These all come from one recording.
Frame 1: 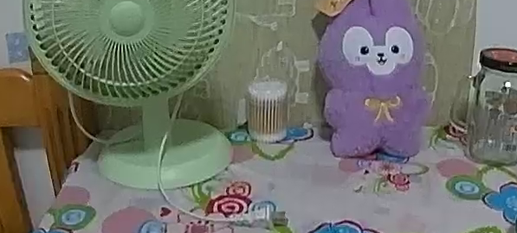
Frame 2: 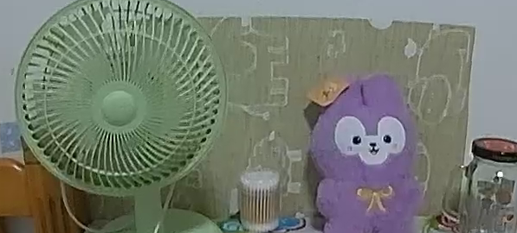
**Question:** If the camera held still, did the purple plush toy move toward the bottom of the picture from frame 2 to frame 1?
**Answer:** no

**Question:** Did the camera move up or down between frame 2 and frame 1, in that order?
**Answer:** down

